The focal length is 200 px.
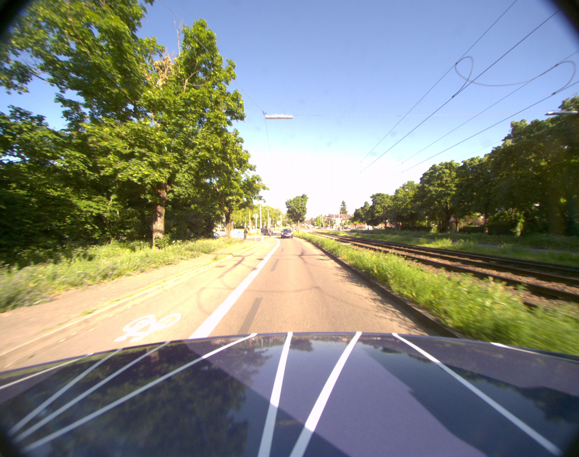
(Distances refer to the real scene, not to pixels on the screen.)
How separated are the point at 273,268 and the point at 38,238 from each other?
1068cm

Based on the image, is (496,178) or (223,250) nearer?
(223,250)

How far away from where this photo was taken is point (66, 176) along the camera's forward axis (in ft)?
35.9

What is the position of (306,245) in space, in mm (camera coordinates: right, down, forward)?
(1542, 1415, 19506)

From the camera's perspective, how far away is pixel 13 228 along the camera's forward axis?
321 inches

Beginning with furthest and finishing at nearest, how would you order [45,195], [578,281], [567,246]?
[567,246]
[45,195]
[578,281]

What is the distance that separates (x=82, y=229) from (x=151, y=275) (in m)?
7.08

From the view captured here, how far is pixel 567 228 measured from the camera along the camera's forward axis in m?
18.5

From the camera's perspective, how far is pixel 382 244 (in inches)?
779

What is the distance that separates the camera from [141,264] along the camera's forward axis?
7.70m

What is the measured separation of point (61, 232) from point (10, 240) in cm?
217

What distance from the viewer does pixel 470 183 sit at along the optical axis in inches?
1017

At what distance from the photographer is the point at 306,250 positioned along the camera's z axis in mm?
15531

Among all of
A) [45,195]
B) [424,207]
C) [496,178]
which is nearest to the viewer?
[45,195]

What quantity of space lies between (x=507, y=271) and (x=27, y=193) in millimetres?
19162

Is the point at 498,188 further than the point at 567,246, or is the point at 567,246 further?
the point at 498,188

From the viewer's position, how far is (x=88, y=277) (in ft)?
19.0

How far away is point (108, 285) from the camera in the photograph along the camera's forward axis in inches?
227

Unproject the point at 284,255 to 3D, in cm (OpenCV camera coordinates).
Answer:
(-41, 153, 1261)

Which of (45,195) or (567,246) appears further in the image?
(567,246)

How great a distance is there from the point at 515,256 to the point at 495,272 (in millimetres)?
4220

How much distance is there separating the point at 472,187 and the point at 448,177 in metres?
10.9

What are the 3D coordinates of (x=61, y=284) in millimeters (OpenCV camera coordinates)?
(-5795, 1349, 5144)
